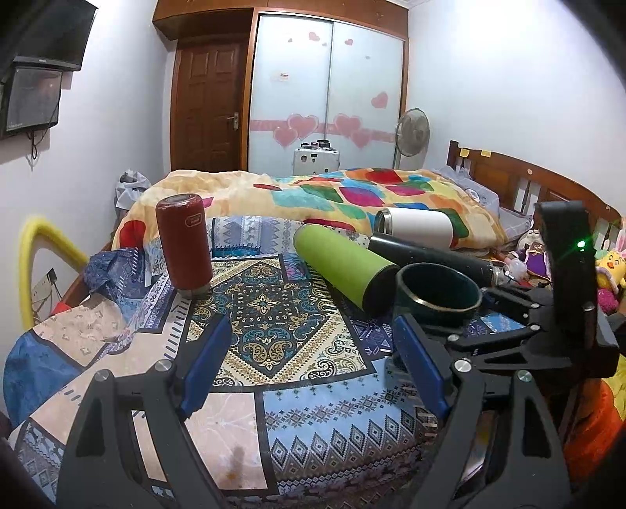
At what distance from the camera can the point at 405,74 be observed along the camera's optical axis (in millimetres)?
1851

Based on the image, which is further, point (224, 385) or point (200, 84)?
point (200, 84)

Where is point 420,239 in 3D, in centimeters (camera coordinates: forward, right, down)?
(38.2, 18.0, -2.2)

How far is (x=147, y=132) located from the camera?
173.2cm

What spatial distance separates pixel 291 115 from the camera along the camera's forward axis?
6.295 ft

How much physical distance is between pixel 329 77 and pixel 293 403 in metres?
2.384

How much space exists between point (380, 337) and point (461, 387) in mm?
190

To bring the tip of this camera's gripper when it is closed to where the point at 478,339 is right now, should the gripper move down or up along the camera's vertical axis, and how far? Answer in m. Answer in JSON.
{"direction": "down", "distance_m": 0.018}

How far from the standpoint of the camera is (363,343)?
23.1 centimetres

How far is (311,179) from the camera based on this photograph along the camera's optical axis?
100.7 cm

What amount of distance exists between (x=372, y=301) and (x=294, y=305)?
0.093 m

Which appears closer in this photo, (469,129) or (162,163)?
(469,129)

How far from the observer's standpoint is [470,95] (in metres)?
1.212

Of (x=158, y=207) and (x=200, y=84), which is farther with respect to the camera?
(x=200, y=84)

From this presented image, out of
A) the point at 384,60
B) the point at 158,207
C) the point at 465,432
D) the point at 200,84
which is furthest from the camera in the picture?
the point at 200,84

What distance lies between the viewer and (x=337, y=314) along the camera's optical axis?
274 mm

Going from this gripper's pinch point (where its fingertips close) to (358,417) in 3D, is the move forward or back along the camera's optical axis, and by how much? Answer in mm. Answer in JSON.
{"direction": "forward", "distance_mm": 24}

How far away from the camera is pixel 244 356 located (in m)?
0.208

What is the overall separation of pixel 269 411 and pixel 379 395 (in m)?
0.092

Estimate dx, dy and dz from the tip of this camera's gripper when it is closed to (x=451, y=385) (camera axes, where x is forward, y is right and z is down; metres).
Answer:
(-0.070, 0.045, 0.009)

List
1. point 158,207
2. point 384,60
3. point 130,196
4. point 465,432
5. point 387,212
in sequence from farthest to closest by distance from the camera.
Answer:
point 384,60
point 130,196
point 387,212
point 158,207
point 465,432

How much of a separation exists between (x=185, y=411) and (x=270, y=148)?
223.7 cm

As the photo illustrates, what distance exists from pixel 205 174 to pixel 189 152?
2.014 m

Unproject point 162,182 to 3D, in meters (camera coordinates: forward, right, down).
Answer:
(0.712, -0.541, -0.250)

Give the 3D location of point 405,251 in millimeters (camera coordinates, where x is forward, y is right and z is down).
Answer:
(310, 123, -1)

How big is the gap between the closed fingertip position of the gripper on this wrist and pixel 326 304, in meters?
0.164

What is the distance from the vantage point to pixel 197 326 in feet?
0.780
